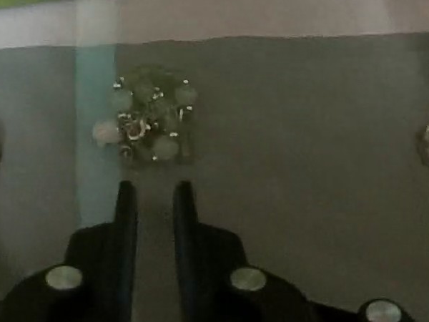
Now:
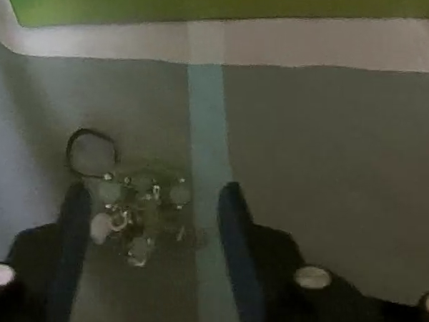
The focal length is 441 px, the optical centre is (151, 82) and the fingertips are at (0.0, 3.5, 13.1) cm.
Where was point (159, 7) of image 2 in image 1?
out of view
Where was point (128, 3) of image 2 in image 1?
out of view
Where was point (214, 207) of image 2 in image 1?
[114, 201]
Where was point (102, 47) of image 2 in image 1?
out of view
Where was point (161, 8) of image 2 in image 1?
out of view
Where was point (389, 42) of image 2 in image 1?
[312, 6]
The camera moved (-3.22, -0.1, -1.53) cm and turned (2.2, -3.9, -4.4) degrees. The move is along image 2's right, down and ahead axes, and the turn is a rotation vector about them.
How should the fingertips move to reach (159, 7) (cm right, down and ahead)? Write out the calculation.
Same point in image 1: out of view, so can't triangulate
Depth by eye: about 18.8 cm
Right of the camera = (x - centre x) * depth / focal length = (159 - 151) * 18.8 / 441 = 0.3 cm
Down from the camera = (y - centre y) * depth / focal length = (7 - 82) * 18.8 / 441 = -3.2 cm
From the fingertips = (right, down, depth) - fingertips = (0.3, -3.2, 18.8) - (0.0, 3.5, 13.1) = (0.3, -6.7, 5.7) cm
Between the fingers? no
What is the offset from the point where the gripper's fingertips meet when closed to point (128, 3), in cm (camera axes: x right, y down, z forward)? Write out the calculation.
Same point in image 1: out of view, so can't triangulate
Depth by eye: about 18.5 cm
Right of the camera = (x - centre x) * depth / focal length = (128 - 151) * 18.5 / 441 = -1.0 cm
Down from the camera = (y - centre y) * depth / focal length = (3 - 82) * 18.5 / 441 = -3.3 cm
From the fingertips = (right, down, depth) - fingertips = (-1.0, -3.3, 18.5) - (0.0, 3.5, 13.1) = (-1.0, -6.8, 5.4) cm
Between the fingers? no
